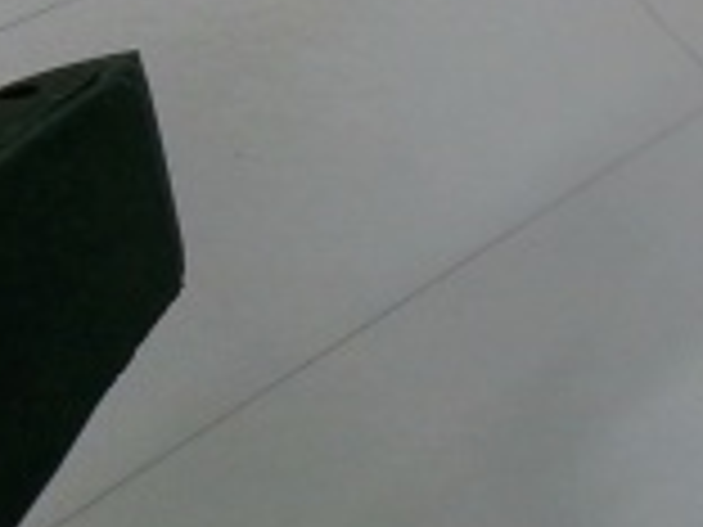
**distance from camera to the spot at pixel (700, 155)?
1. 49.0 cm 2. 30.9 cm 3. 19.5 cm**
3. 19.5 cm

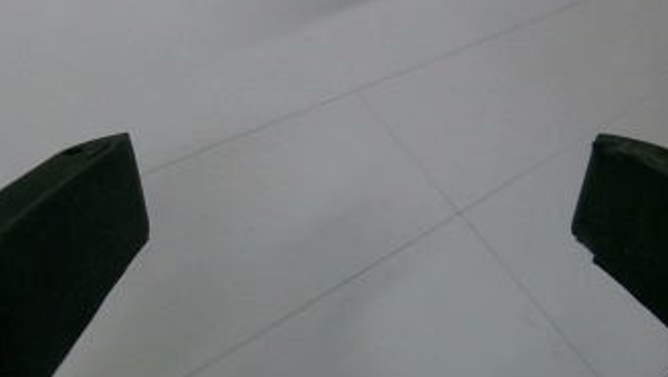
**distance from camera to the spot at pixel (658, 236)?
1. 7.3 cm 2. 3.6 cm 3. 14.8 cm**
1. 7.3 cm

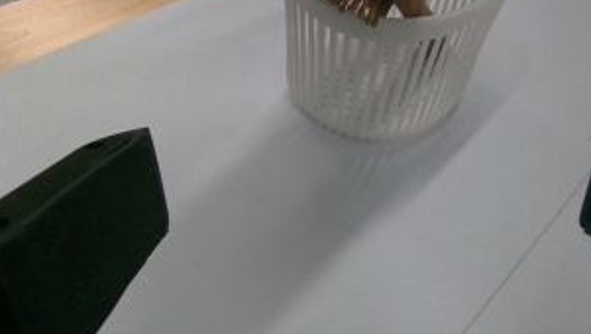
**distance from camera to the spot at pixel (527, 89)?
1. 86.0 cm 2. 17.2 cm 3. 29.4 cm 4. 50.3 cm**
3. 29.4 cm

